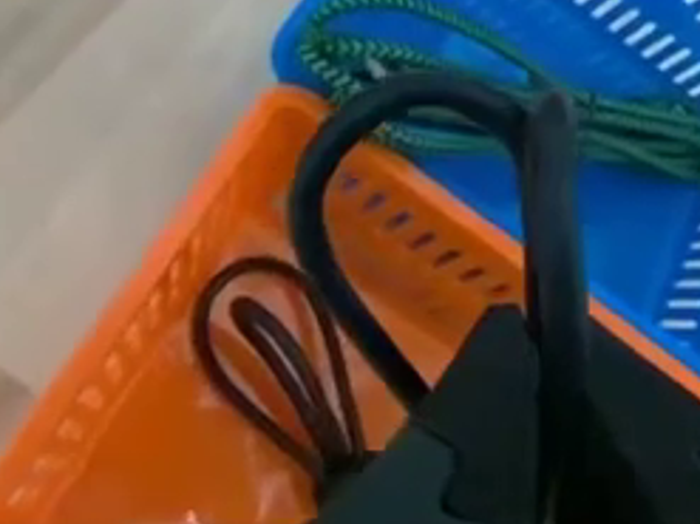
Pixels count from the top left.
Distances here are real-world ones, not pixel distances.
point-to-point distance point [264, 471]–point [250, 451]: 0.6cm
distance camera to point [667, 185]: 28.1cm
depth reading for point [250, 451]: 23.2cm
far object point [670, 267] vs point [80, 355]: point [670, 267]
